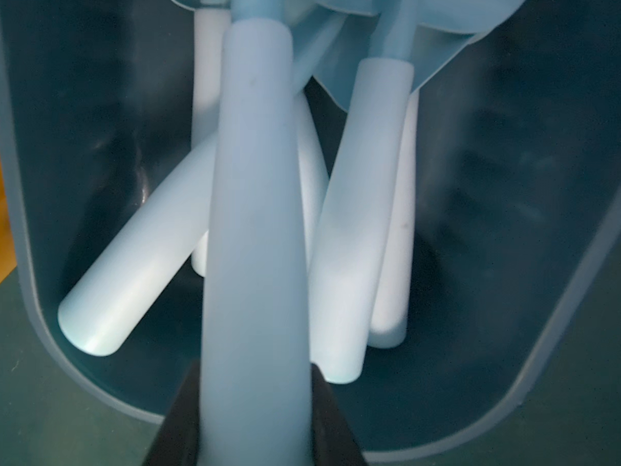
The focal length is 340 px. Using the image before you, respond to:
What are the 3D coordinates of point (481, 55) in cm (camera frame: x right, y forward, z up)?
(6.3, 14.1, 6.4)

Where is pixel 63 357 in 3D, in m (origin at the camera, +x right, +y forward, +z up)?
(-0.087, 0.112, -0.041)

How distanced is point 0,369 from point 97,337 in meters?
0.161

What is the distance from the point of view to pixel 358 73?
11.7cm

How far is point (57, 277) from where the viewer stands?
0.108m

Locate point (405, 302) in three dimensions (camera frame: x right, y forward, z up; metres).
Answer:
(0.036, 0.156, -0.025)

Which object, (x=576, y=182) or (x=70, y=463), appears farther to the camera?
(x=70, y=463)

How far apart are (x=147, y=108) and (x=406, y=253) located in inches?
4.84

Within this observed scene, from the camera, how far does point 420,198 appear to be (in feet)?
0.543

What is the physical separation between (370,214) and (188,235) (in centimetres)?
6.3

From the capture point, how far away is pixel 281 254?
79 mm

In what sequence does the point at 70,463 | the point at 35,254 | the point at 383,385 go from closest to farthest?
the point at 35,254 → the point at 383,385 → the point at 70,463

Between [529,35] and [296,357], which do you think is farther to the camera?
[529,35]

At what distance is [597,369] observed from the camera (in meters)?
0.228

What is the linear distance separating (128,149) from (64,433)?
0.675ft

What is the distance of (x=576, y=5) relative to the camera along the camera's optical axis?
0.359 feet

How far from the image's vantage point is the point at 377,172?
0.119 metres

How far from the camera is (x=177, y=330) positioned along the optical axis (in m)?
0.148

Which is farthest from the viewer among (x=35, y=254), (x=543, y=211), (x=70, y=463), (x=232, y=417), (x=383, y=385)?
(x=70, y=463)

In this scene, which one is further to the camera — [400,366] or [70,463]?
[70,463]

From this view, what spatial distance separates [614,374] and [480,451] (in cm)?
8.2

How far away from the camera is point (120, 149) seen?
131mm

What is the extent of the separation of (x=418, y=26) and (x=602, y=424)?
241mm
